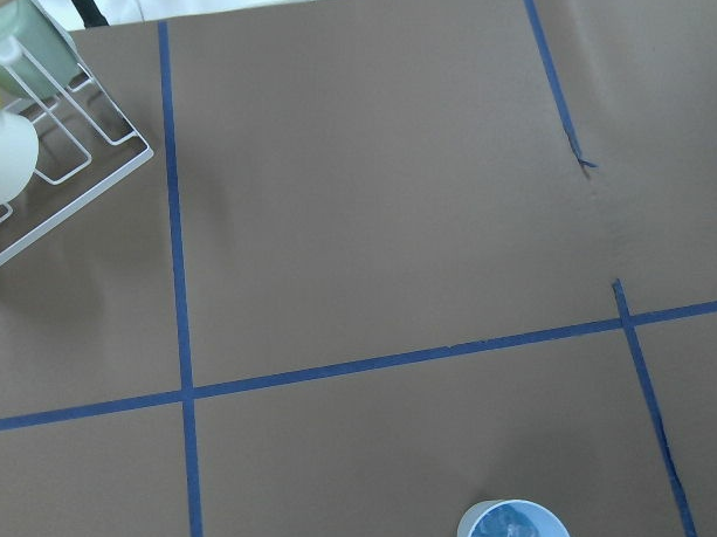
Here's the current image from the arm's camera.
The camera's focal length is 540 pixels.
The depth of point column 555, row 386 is 48.0 centimeters.
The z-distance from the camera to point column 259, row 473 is 45.8 centimeters.
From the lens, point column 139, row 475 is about 45.7 centimeters away.
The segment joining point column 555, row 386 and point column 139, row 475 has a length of 36.5 centimeters.
